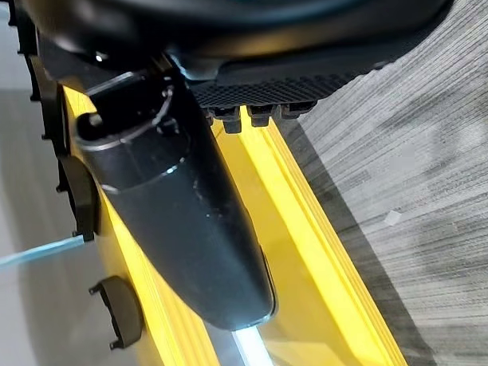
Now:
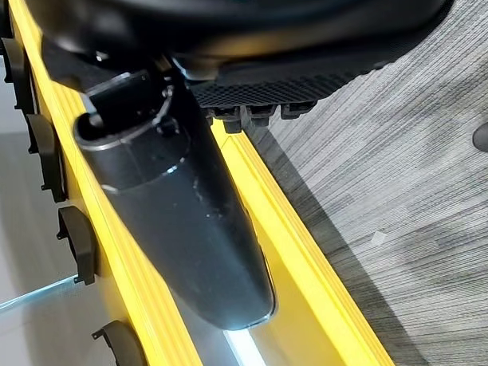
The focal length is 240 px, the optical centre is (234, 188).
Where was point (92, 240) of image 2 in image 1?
[92, 192]
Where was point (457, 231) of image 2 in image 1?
[480, 213]
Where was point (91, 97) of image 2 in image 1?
on the gripper
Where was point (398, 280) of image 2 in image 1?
[407, 262]
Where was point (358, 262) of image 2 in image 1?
[367, 243]
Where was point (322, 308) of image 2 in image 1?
[328, 284]
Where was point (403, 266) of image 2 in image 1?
[416, 248]
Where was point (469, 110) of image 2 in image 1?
out of view
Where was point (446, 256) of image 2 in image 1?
[465, 239]
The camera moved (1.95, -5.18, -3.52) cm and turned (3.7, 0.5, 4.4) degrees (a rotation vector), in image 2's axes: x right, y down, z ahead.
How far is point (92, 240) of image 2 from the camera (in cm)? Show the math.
Same point in image 1: (92, 192)
Lens distortion: small
Corrected for the turn = (92, 192) rotated by (-3.7, -0.5, -4.4) degrees = (90, 219)
Shift in y = 219 - 240 = -21 px
Pixels from centre = 219 - 188 = 31 px
Depth = (focal length · move down - pixels from centre · move ahead) / shift = (240 · (-5.18) - 31 · (-3.52)) / (-21) = (-1243.2 - (-109.12)) / (-21) = -1134.08 / (-21) = 54.0 cm
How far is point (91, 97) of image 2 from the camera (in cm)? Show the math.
Same point in image 1: it moves with the camera, so can't triangulate
Estimated depth ≈ 4.9 cm
